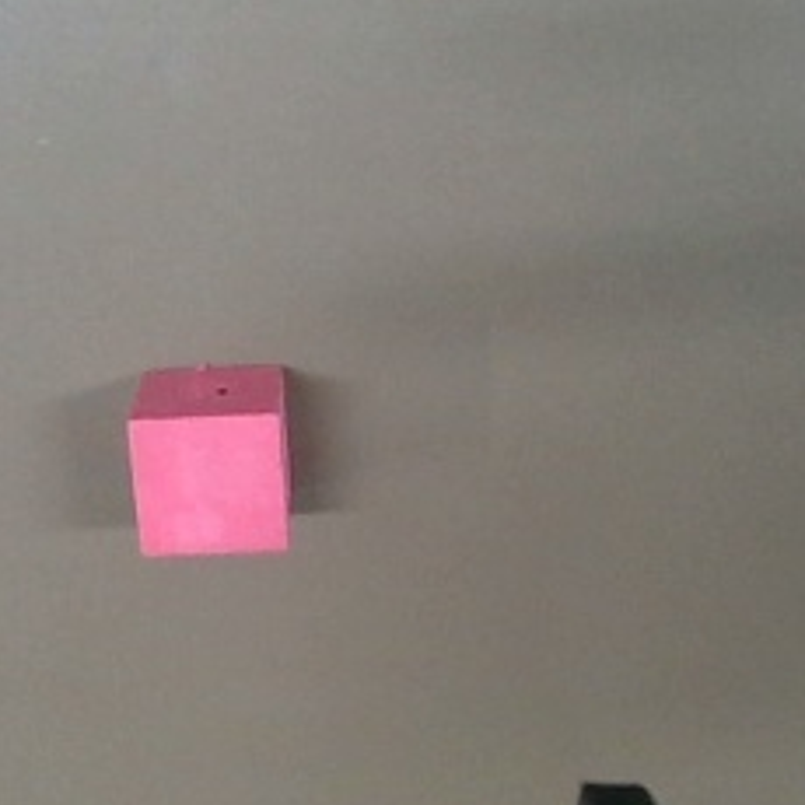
Which side edge of the image, left or right, would the pinkish-red cube at pixel (208, 453) reach first if pushed sideways along the shortest route out?
left
A hand reaching in from which edge of the photo is more likely to knock the pinkish-red cube at pixel (208, 453), right or left?
left
